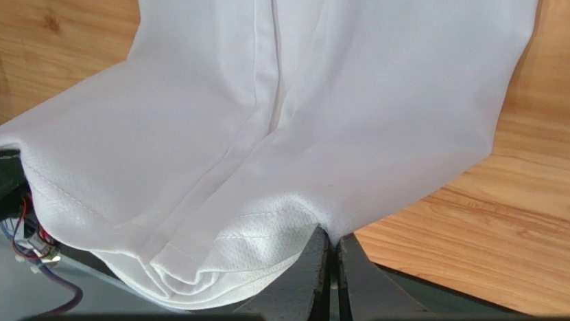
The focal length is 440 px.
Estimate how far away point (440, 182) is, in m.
0.194
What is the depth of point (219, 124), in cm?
25.5
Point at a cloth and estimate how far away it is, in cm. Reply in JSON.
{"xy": [297, 105], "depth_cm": 25.3}
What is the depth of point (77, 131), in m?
0.211
